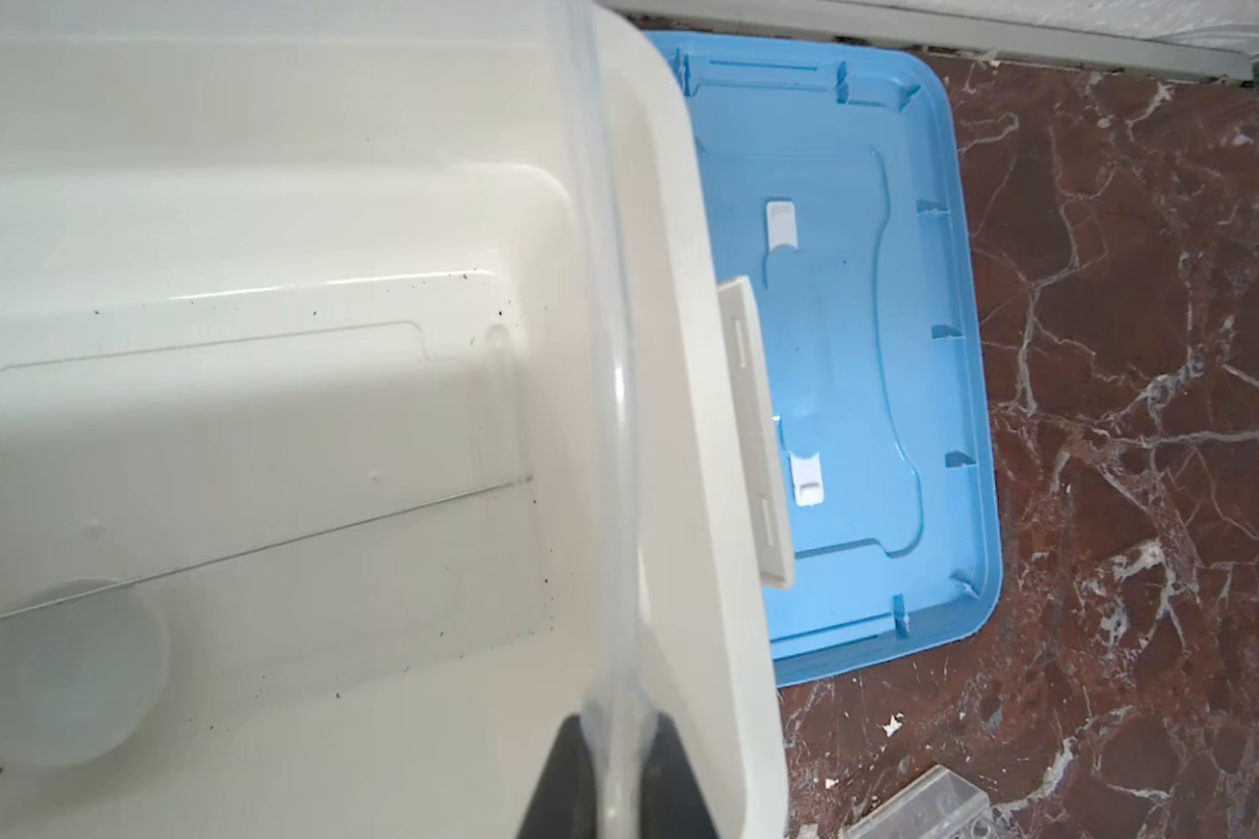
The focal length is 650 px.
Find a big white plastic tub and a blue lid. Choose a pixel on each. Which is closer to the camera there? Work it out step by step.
Big white plastic tub: pixel (213, 204), depth ≈ 22.3 cm
Blue lid: pixel (824, 128), depth ≈ 39.3 cm
Depths: 22.3 < 39.3
Closer: big white plastic tub
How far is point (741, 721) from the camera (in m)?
0.175
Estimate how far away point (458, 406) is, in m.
0.322
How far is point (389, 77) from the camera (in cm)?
17.0
